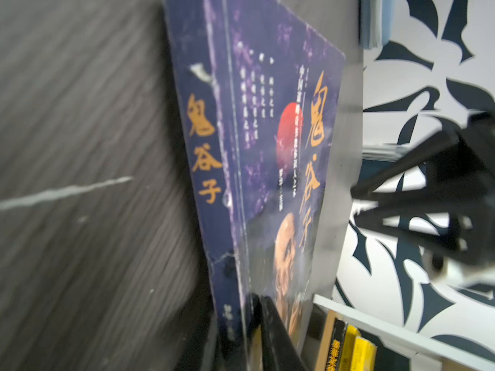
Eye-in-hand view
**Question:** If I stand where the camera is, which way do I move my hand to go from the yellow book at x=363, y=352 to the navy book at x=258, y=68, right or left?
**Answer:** left

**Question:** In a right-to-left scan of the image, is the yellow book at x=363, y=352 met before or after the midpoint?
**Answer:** before

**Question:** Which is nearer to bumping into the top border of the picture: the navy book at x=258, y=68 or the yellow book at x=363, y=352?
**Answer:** the navy book

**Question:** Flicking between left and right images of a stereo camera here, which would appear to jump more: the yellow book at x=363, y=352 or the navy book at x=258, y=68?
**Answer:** the navy book

